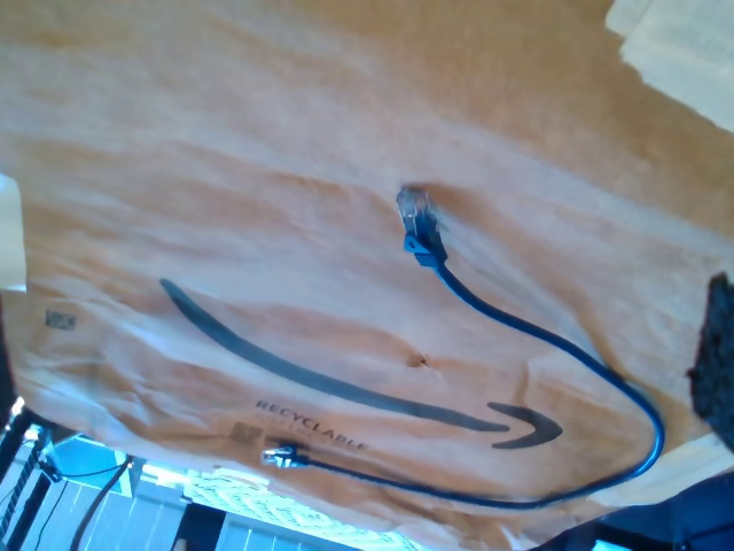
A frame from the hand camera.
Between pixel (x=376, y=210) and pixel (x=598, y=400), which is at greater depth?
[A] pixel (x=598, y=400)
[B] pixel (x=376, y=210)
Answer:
[A] pixel (x=598, y=400)
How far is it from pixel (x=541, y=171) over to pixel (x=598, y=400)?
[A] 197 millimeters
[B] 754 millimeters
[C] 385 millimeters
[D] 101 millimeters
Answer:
[A] 197 millimeters
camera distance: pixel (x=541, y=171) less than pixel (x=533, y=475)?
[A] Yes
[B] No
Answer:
[A] Yes
